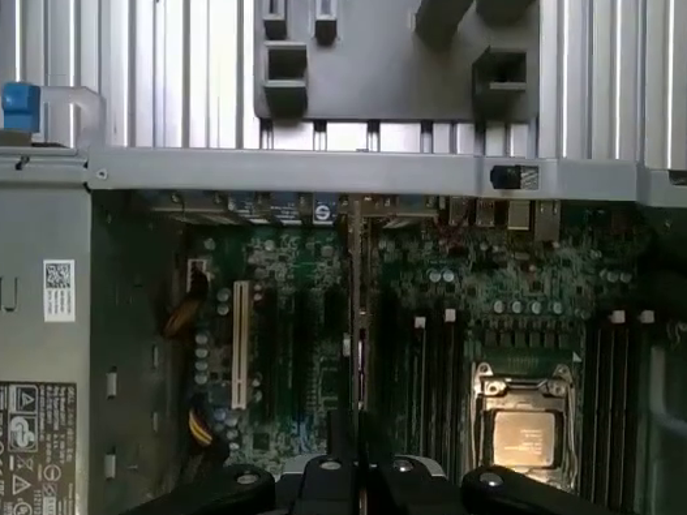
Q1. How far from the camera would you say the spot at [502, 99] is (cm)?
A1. Somewhere near 36.1 centimetres.

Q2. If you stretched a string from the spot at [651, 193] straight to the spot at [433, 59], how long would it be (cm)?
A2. Best guess: 19.9 centimetres.

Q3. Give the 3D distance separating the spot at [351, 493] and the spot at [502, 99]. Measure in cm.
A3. Roughly 32.5 centimetres in a straight line.

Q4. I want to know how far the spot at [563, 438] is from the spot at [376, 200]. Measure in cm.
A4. Around 23.7 centimetres, point to point.

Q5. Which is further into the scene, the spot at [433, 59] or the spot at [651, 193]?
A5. The spot at [433, 59], by depth.

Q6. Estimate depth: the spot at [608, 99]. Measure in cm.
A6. 39.3 centimetres, roughly.

